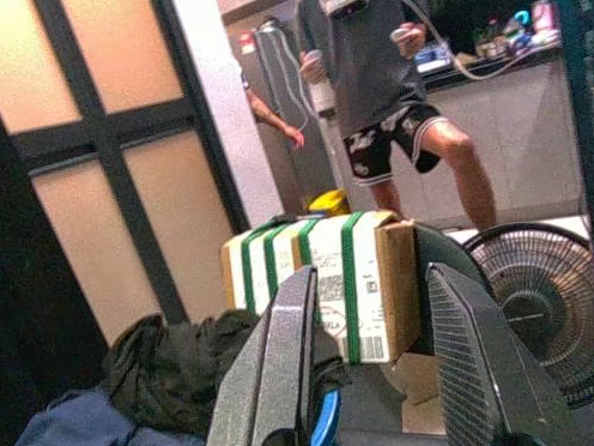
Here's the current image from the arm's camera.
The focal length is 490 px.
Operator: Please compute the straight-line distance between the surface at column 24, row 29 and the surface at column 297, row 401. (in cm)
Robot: 120.9 centimeters
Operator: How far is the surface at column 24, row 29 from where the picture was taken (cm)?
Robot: 104.3 centimeters
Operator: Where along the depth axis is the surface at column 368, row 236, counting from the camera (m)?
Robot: 0.612 meters
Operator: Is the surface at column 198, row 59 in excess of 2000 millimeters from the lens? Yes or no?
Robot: no
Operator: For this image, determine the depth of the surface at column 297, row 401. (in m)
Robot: 0.069 meters
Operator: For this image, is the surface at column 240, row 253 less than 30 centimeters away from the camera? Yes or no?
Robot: no
